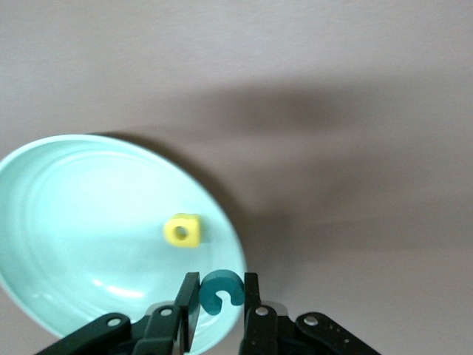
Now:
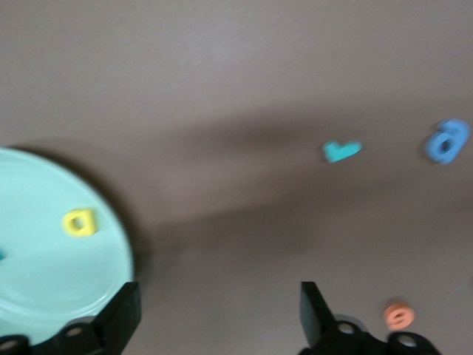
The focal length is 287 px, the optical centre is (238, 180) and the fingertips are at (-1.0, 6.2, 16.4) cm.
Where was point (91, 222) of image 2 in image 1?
[198, 233]
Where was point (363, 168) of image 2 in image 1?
out of view
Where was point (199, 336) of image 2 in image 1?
out of view
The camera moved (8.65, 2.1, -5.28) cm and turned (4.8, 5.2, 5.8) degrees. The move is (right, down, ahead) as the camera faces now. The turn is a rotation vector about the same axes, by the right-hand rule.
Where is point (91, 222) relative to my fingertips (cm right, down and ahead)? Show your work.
In image 1: (198, 233)
Lens distortion: small
With the camera's turn undone = (198, 233) rotated by (-4.8, -5.2, -5.8) degrees = (177, 265)
Parallax in x = 177 - 91 = 86 px
Pixels from centre = 177 - 238 = -61 px
Depth = (focal length * move right - pixels from centre * move ahead) / parallax = (287 * 8.65 - (-61) * (-5.28)) / 86 = (2482.55 - 322.08) / 86 = 2160.47 / 86 = 25.1 cm
Right of the camera: about -13.0 cm
Down from the camera: about 3.6 cm
Offset = (right, down, depth) - fingertips = (-13.0, 3.6, 25.1) - (-1.0, 6.2, 16.4) = (-12.0, -2.6, 8.7) cm
Is that point where the fingertips would close? no
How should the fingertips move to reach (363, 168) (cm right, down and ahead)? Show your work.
In image 1: out of view, so can't triangulate
Depth: about 24.6 cm
Right of the camera = (x - centre x) * depth / focal length = (363 - 238) * 24.6 / 287 = 10.7 cm
Down from the camera = (y - centre y) * depth / focal length = (168 - 180) * 24.6 / 287 = -1.0 cm
Offset = (right, down, depth) - fingertips = (10.7, -1.0, 24.6) - (-1.0, 6.2, 16.4) = (11.7, -7.2, 8.2) cm
Is that point where the fingertips would close? no
